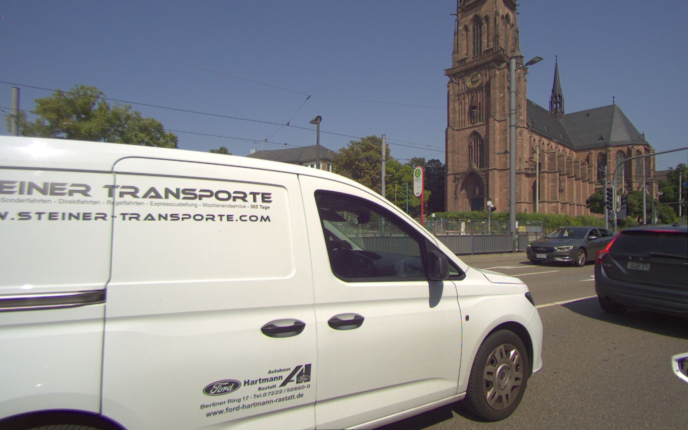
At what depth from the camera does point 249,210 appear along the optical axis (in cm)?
177

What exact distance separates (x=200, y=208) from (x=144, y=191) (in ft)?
0.79

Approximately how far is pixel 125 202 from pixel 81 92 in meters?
0.48

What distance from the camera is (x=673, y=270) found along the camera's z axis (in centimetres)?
468

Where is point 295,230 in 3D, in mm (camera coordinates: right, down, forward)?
(-271, 68, 1863)

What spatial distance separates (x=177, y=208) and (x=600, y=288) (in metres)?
5.98

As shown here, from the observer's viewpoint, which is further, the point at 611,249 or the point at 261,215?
the point at 611,249

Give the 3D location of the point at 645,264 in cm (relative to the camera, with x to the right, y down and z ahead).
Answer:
(427, 65, 504)

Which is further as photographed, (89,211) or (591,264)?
(591,264)

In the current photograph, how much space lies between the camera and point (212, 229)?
1.65 meters

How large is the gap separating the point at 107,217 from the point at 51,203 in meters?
0.20

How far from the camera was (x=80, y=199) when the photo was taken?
150 cm

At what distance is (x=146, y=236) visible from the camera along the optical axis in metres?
1.50

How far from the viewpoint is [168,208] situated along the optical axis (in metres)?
1.60

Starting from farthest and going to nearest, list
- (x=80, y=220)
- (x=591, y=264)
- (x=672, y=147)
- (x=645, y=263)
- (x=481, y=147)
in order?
(x=481, y=147), (x=672, y=147), (x=591, y=264), (x=645, y=263), (x=80, y=220)

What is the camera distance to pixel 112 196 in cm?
157

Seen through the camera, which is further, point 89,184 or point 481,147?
point 481,147

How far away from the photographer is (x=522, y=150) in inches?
2827

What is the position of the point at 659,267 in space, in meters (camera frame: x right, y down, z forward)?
(4.35, 0.66, 4.90)

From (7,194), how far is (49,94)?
418mm

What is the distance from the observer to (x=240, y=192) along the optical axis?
6.12ft

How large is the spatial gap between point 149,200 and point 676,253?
242 inches

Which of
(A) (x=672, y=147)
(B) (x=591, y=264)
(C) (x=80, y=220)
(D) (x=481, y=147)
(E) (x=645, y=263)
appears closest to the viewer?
(C) (x=80, y=220)
